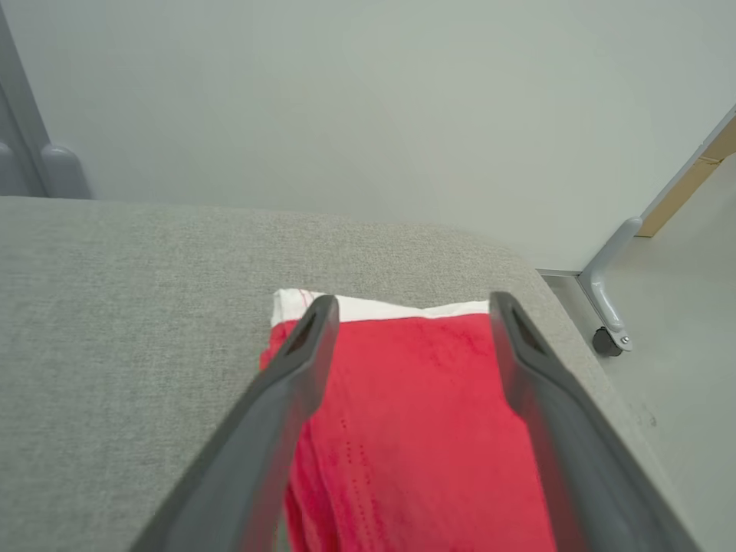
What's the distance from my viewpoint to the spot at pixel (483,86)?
50.2 centimetres
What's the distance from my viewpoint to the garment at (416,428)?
15.3 centimetres
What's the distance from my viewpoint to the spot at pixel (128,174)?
53.9 centimetres
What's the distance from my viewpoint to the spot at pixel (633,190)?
67.9 centimetres
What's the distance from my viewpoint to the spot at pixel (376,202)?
62.1 centimetres
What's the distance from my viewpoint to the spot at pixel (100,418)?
17.0 centimetres
